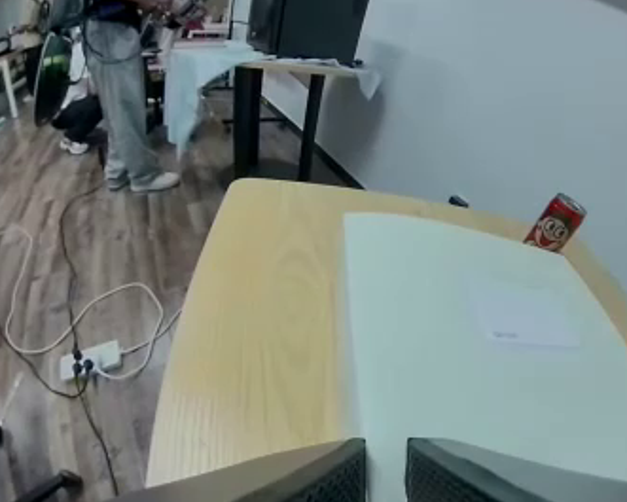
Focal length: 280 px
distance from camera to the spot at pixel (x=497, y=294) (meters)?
~0.157 meters
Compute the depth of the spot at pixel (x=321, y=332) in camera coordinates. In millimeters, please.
~207 millimeters
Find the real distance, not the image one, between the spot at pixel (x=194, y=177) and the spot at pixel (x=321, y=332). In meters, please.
~1.839 meters
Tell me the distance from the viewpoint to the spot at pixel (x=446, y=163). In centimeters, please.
~116.6 centimeters
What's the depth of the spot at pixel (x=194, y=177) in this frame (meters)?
~1.802 meters
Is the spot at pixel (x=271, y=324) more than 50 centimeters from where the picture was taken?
no
